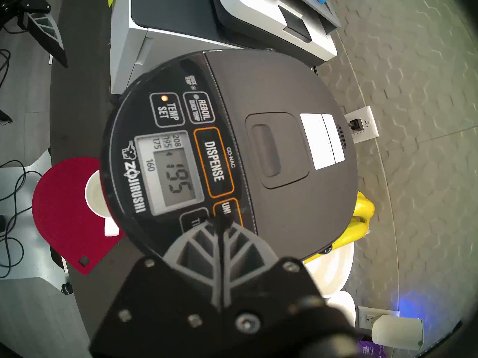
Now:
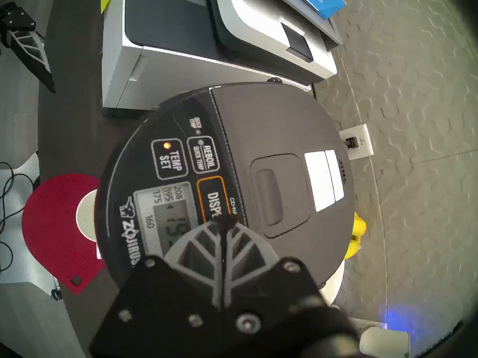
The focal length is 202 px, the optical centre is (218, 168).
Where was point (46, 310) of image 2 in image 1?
[55, 305]
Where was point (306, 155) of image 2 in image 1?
[302, 116]
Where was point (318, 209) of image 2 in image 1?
[317, 167]
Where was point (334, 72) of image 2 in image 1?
[335, 54]
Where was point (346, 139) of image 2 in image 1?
[350, 121]
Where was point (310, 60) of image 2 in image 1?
[309, 40]
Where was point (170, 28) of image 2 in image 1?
[173, 13]
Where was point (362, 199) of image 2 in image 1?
[369, 182]
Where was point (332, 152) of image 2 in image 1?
[329, 116]
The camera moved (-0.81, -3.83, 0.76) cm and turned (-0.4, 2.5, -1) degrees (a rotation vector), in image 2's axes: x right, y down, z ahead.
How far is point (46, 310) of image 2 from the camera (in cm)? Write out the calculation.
Same point in image 1: (55, 305)
Lens distortion: too large to triangulate
Depth ≈ 82.9 cm
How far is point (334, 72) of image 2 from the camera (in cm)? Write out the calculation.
Same point in image 1: (335, 54)
Lens distortion: too large to triangulate
Depth ≈ 36.4 cm
